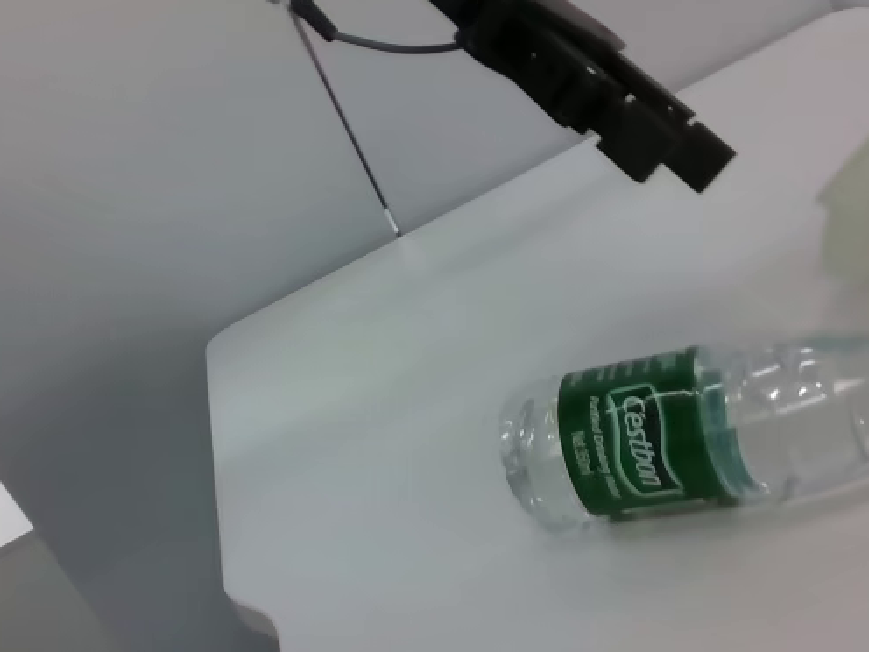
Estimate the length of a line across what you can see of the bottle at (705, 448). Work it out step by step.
Real size ≈ 6.1 cm
Opposite edges: (693, 347), (713, 505)
Size in the image = √((713 - 693)² + (505 - 347)²) = 159 px
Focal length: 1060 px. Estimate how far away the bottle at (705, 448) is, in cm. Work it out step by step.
Distance from the camera = focal length · real size / size in the image = 1060 · 6.1 / 159 = 40.7 cm
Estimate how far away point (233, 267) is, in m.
0.885
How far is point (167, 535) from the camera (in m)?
0.968
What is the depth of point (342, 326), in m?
0.775
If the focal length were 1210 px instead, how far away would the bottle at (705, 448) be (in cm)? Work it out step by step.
Distance from the camera = focal length · real size / size in the image = 1210 · 6.1 / 159 = 46.4 cm
